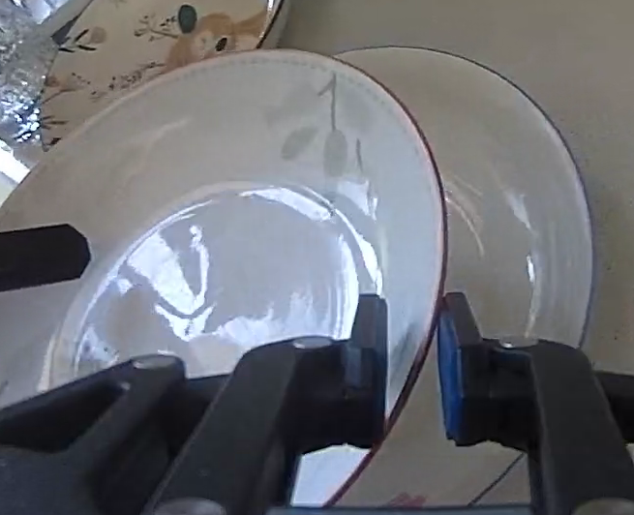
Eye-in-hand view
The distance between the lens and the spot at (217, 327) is 20.4 centimeters.
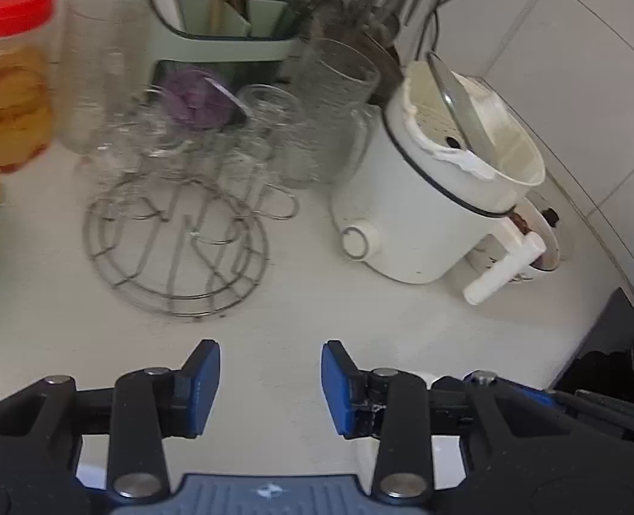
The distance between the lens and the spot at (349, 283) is 45.7 centimeters.
